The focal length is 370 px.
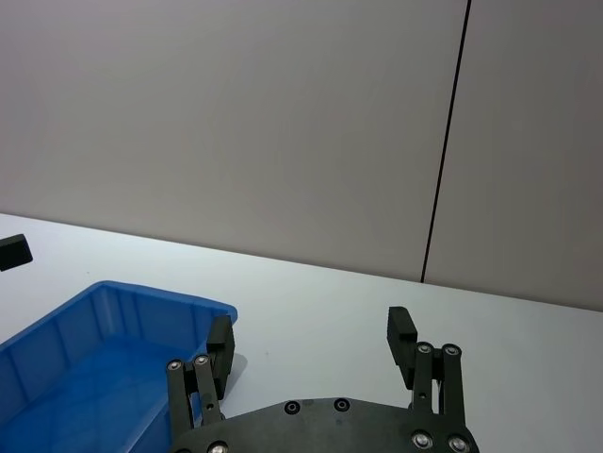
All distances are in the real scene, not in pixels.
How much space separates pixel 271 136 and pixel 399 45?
215 mm

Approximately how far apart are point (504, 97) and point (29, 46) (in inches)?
28.90

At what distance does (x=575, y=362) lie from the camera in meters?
0.424

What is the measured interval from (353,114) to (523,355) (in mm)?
372

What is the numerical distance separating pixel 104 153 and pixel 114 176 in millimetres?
43

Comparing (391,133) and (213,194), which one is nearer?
(391,133)

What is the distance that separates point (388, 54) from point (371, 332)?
0.358 m

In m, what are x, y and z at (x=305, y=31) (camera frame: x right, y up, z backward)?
(0.008, 0.262, -0.496)

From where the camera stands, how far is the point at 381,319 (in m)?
0.493

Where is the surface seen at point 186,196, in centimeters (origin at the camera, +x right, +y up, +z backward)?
(-19.8, 5.3, -64.8)

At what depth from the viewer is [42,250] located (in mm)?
632

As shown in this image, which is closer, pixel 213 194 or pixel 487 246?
pixel 487 246

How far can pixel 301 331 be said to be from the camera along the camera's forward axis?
1.533ft

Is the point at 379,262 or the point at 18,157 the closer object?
the point at 379,262

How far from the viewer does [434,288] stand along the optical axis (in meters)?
0.562

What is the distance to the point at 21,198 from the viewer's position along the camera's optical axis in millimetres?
759

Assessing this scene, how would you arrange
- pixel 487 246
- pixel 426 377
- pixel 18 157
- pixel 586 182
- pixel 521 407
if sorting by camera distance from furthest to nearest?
pixel 18 157 > pixel 487 246 > pixel 586 182 > pixel 521 407 > pixel 426 377

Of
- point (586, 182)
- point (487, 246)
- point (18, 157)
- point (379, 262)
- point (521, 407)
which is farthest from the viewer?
point (18, 157)

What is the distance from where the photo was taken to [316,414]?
0.101m

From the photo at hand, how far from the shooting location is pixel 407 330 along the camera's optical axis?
0.151 meters

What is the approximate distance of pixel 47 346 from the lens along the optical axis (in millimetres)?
363

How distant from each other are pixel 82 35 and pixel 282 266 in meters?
0.482

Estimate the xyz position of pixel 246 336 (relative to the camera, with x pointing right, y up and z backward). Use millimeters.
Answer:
(-65, -134, -455)
